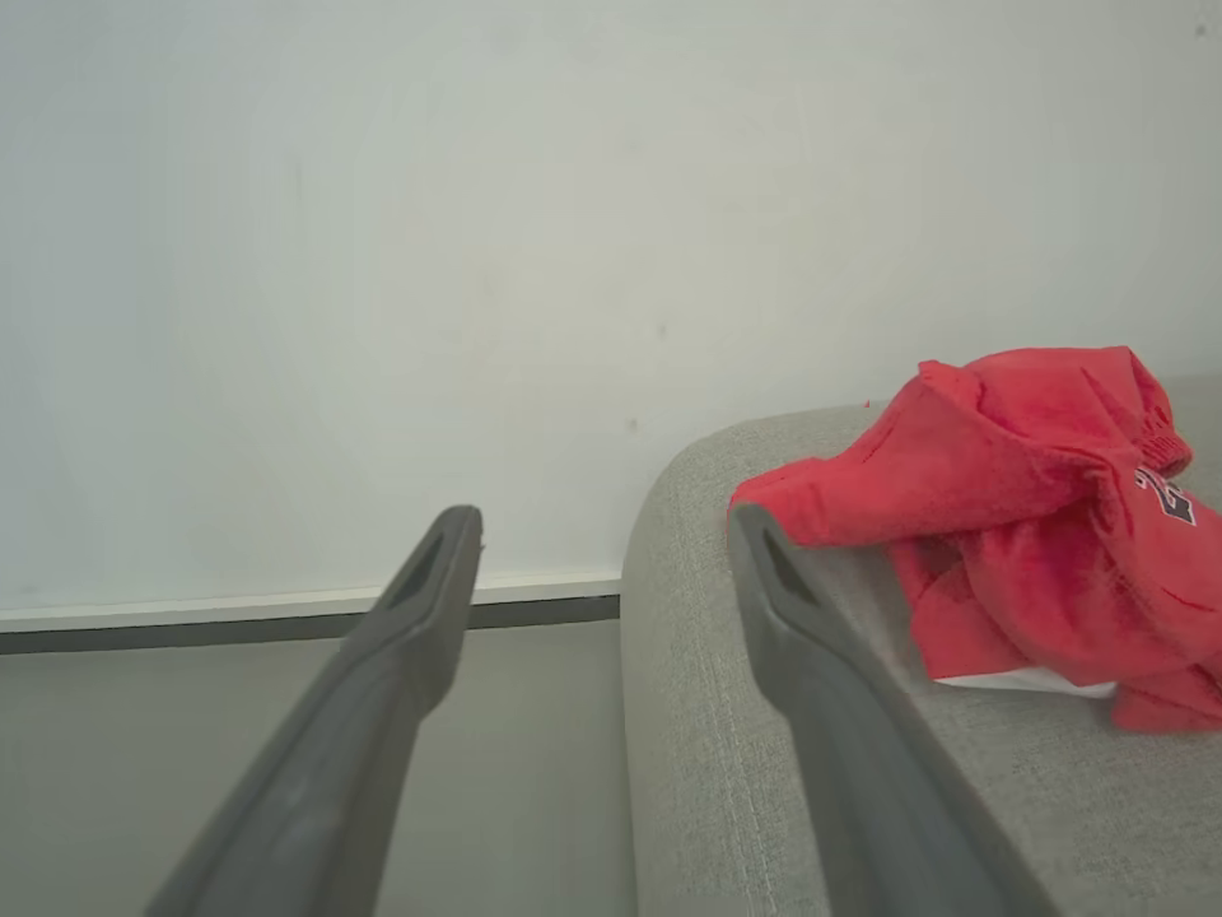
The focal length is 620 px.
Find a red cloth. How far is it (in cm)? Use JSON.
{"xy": [1074, 571], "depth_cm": 18.1}
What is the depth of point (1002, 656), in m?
0.20
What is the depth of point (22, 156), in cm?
42.0
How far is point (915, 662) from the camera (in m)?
0.24
